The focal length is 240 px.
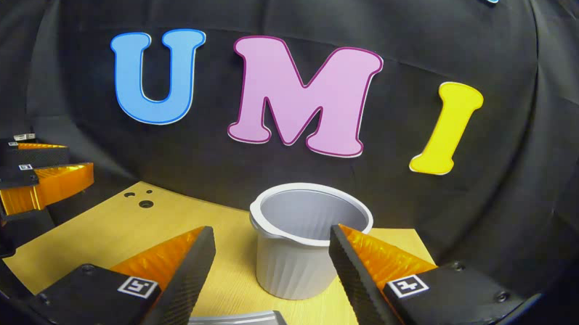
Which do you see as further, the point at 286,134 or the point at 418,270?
the point at 286,134

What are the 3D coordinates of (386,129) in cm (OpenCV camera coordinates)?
(24.6, -8.7, 54.8)

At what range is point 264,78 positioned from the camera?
1.691ft

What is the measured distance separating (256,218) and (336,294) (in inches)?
12.71

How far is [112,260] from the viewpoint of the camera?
39.7 centimetres

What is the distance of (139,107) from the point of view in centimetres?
58.3

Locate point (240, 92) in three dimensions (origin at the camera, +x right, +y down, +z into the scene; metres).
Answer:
(-0.123, -0.197, 0.545)

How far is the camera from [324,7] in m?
0.411

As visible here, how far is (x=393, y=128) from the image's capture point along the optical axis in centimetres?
54.4

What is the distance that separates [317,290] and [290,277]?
97mm

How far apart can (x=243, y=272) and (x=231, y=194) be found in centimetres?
29.5

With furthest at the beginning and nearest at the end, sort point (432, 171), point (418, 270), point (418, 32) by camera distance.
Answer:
point (432, 171) > point (418, 32) > point (418, 270)

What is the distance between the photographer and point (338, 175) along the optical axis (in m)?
0.634

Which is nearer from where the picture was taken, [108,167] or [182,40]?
[182,40]

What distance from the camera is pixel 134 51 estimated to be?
491 mm

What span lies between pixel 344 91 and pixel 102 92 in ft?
2.414

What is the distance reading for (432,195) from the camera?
2.063 ft

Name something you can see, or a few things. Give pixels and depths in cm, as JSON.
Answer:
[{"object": "white ribbed garbage bin", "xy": [304, 248], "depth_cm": 33.9}, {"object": "desktop", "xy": [109, 227], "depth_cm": 51.0}]
